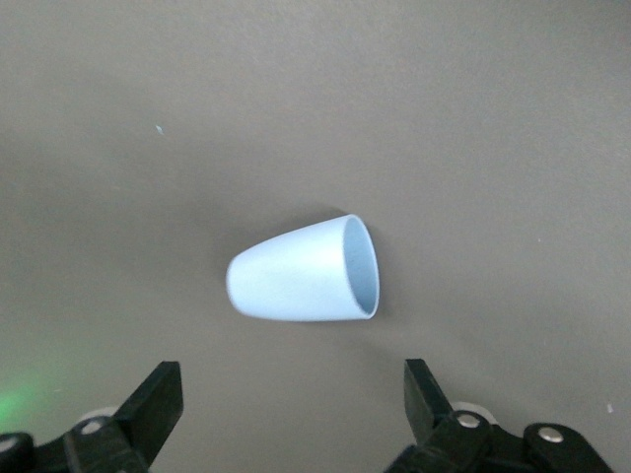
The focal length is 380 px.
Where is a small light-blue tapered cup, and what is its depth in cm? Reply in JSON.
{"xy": [303, 271], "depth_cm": 26.2}
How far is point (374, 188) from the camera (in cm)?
30.8
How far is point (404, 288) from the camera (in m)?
0.32
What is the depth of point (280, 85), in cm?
31.0
